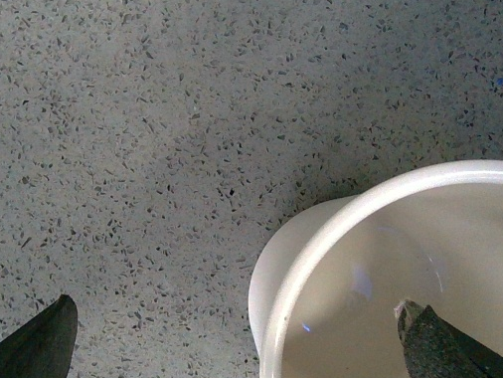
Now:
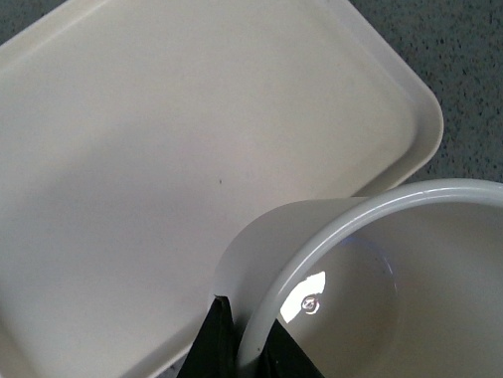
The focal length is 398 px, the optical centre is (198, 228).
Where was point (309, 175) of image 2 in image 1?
out of view
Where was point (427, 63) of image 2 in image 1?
out of view
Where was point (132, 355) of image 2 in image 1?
out of view
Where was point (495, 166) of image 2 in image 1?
out of view
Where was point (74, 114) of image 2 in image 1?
out of view
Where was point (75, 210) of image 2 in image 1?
out of view
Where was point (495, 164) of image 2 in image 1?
out of view
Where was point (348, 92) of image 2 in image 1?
out of view
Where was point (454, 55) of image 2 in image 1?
out of view
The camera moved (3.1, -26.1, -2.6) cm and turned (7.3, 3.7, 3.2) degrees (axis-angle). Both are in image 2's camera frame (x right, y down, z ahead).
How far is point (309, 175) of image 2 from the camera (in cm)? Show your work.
Match in image 1: out of view, so can't triangulate
Estimated depth ~ 24.3 cm
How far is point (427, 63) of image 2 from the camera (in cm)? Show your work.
Match in image 1: out of view, so can't triangulate
Estimated depth ~ 25.7 cm
